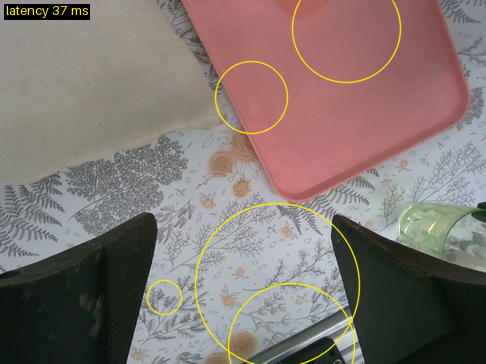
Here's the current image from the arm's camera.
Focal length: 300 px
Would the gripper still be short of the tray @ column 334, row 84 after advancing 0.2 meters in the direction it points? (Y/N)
Y.

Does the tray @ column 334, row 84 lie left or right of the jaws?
Right.

